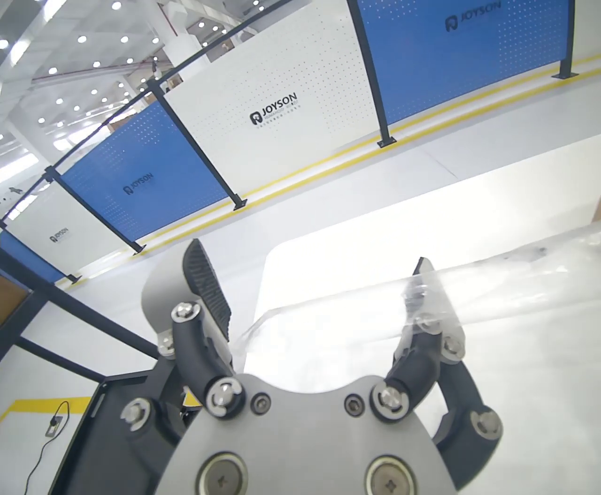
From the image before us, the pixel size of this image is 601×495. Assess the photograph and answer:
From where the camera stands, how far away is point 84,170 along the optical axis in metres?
1.85

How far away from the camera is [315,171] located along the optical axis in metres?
2.02

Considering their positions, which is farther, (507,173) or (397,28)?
(397,28)

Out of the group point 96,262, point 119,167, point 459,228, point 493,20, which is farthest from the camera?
point 96,262

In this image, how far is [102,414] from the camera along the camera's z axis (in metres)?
0.55

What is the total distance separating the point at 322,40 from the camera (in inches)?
57.21

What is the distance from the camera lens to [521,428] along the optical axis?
0.13 m

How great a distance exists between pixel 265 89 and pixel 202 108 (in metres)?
0.51

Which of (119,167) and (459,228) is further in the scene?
(119,167)

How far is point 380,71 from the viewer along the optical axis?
157.5cm

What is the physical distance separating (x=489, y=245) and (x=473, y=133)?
1733mm

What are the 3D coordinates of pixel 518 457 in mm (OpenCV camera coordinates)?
(132, 131, 119)

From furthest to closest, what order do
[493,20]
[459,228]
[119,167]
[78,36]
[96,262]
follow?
[78,36]
[96,262]
[119,167]
[493,20]
[459,228]

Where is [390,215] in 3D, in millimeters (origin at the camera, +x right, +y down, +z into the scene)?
(121, -46, 322)

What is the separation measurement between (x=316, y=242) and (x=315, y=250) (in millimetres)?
16

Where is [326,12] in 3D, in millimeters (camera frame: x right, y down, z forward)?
(127, -1524, 1356)

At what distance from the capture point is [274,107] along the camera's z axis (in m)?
1.71

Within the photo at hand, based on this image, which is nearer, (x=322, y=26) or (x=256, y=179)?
(x=322, y=26)

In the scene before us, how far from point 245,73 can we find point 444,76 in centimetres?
146.2

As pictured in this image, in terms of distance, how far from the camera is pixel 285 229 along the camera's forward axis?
1599 millimetres

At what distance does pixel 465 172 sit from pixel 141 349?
1.60m

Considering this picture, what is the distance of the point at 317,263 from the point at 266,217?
157.4 centimetres

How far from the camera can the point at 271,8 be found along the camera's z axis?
1.35 meters
